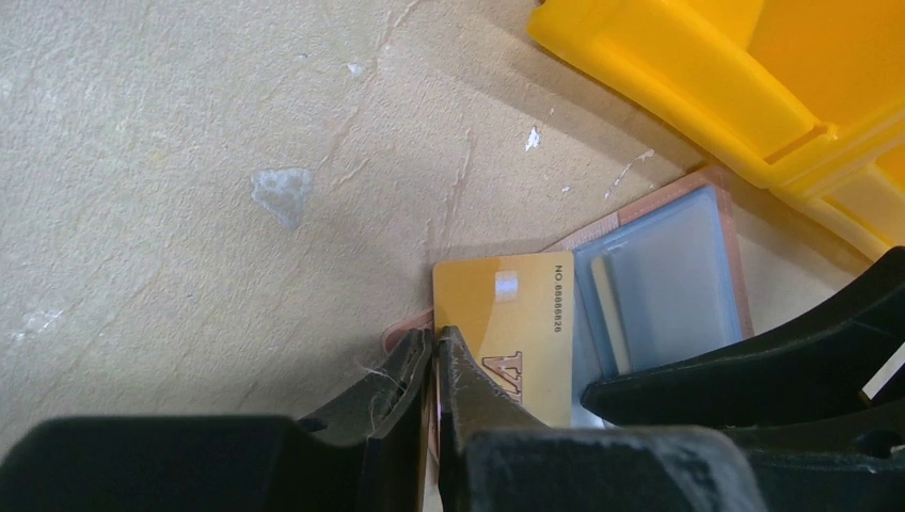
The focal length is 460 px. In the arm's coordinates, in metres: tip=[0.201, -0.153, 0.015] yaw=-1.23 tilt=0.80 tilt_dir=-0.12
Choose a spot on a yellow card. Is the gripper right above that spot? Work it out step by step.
Yellow card: at (504, 298)
Going straight down, the gripper lands at: (426, 331)
Gap right in the picture ~ 0.027 m
Gap up in the picture ~ 0.010 m
Picture right, in the arm's axes = (cos(yaw), sin(yaw)) = (cos(-1.23), sin(-1.23)) = (0.334, -0.942)
Picture up, in the arm's axes = (-sin(yaw), cos(yaw)) = (0.942, 0.334)
Move = gap right * picture right + gap up * picture up = 0.027 * (0.334, -0.942) + 0.010 * (0.942, 0.334) = (0.018, -0.022) m
Goal = tip + move = (0.201, -0.153) + (0.018, -0.022) = (0.219, -0.175) m
Length of the move = sqrt(0.018**2 + (-0.022)**2) = 0.028 m
Lined up (within 0.02 m)? 0.028 >= 0.02, so no
